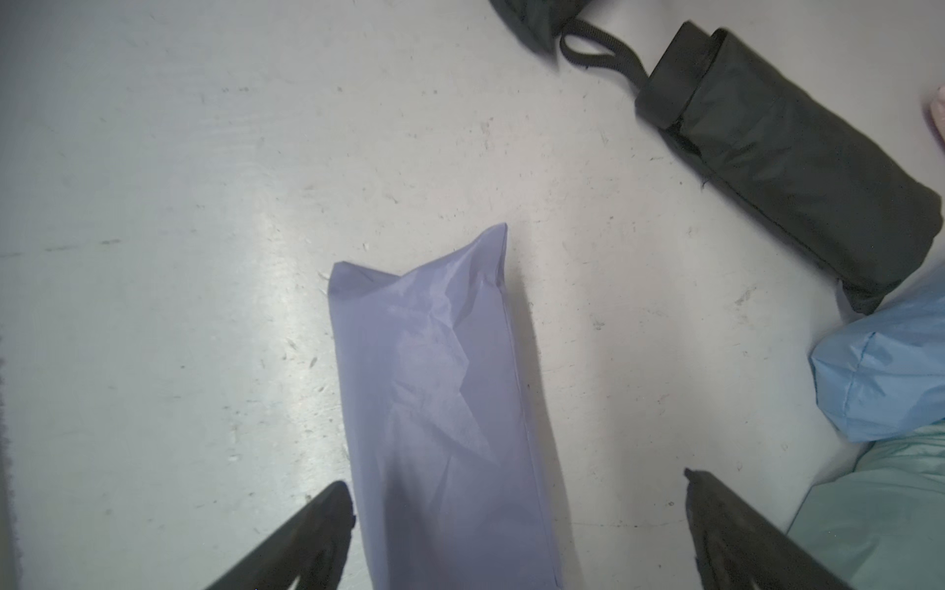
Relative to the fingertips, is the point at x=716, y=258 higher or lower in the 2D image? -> Higher
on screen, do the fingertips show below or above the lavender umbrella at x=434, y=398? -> Below
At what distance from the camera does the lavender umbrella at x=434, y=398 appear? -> Approx. 117 millimeters
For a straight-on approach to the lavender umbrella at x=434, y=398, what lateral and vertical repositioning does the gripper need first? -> Left 20 millimeters; up 8 millimeters
